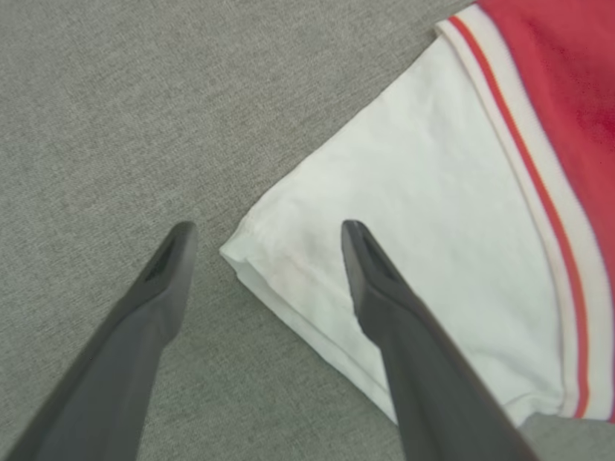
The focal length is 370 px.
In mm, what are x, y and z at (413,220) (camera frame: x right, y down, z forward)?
(40, -4, 146)

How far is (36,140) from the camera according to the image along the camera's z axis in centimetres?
13.6

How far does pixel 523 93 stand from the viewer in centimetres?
14.5

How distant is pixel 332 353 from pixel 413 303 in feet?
0.240

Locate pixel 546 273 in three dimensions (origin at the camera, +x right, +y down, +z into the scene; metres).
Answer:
(0.087, 0.015, 0.147)

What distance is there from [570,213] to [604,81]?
50mm

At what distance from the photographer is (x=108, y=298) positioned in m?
0.138

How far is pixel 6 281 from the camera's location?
5.29 inches

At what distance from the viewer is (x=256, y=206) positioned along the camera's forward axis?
140 millimetres

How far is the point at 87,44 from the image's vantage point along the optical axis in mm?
139

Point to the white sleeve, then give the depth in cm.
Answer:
(410, 235), 14.6 cm

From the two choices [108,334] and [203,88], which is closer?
[108,334]

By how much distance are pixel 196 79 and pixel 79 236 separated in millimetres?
81

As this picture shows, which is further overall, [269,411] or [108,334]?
[269,411]

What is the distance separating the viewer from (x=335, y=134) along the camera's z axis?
0.144 m

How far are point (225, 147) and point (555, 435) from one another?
0.576 ft

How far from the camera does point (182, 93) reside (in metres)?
0.141
